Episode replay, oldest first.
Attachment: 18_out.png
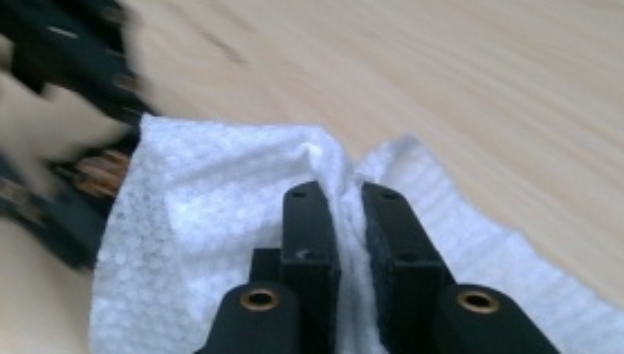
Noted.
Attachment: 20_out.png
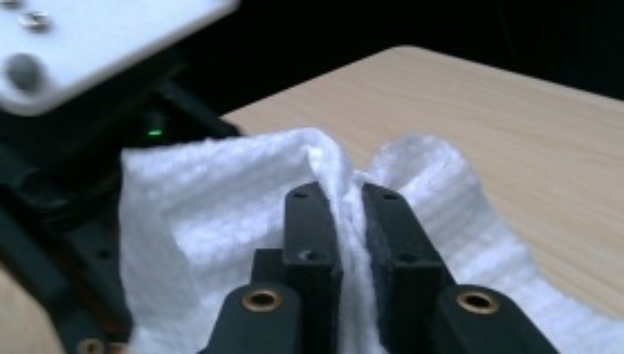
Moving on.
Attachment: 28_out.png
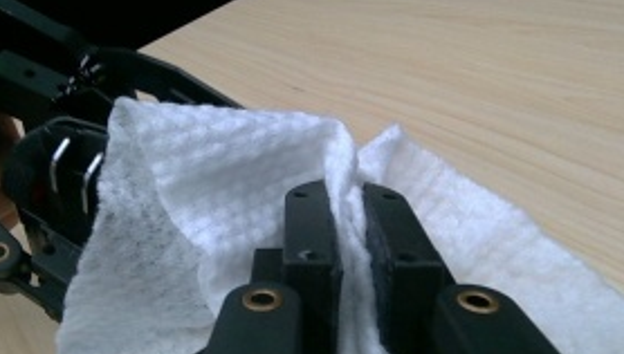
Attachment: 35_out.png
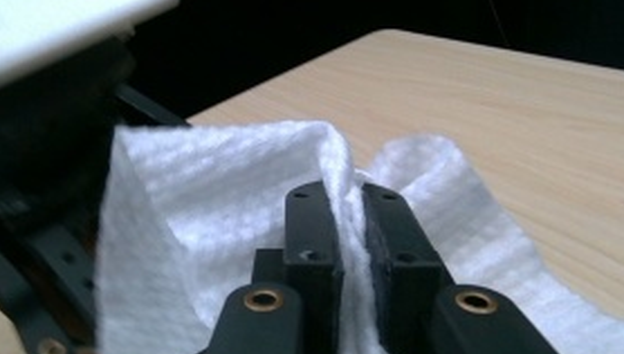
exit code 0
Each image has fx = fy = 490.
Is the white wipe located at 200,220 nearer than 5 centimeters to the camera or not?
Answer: no
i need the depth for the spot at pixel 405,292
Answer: 7.7 centimeters
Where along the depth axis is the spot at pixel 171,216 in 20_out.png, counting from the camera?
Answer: 12.0 centimeters
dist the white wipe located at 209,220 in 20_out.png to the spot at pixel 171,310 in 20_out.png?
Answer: 2.4 centimeters
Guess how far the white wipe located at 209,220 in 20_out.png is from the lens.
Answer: 12.5 centimeters
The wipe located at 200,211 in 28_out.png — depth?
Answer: 10.6 centimeters
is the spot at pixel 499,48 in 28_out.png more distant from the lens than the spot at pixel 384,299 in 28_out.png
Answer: yes
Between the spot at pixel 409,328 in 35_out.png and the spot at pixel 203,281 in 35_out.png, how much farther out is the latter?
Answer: 3.3 centimeters
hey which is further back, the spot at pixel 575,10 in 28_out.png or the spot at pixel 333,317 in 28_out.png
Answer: the spot at pixel 575,10 in 28_out.png
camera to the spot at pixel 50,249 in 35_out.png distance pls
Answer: 13.3 centimeters
